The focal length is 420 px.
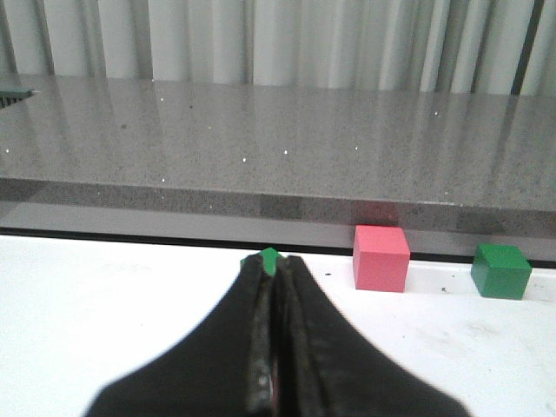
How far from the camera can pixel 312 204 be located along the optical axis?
0.576 meters

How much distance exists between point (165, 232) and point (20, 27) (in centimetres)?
91.9

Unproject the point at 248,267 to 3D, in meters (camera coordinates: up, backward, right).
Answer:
(-0.021, -0.116, -0.008)

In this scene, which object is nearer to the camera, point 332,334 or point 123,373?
point 332,334

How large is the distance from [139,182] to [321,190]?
0.256 meters

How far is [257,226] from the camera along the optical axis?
603 mm

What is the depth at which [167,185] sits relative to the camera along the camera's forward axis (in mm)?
591

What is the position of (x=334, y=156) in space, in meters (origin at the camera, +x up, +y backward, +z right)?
(0.053, -0.694, 0.090)

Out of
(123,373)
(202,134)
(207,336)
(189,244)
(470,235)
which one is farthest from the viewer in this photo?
(202,134)

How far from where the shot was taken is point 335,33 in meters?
1.067

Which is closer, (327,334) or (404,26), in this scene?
(327,334)

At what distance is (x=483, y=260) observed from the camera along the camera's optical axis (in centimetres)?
53.3

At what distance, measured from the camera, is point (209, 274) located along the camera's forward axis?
567mm

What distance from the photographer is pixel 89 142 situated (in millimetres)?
732

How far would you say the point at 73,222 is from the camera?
24.88 inches

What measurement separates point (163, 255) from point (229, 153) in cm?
20.0

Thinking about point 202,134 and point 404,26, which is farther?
point 404,26

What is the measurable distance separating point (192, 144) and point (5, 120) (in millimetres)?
399

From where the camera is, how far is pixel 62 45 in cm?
117.5

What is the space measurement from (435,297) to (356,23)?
77.8 centimetres

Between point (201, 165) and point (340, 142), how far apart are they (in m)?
0.253

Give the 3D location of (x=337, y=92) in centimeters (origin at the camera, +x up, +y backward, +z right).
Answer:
(24.7, -108.9, 15.0)

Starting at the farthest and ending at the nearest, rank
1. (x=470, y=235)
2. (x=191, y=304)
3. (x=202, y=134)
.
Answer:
(x=202, y=134) > (x=470, y=235) > (x=191, y=304)
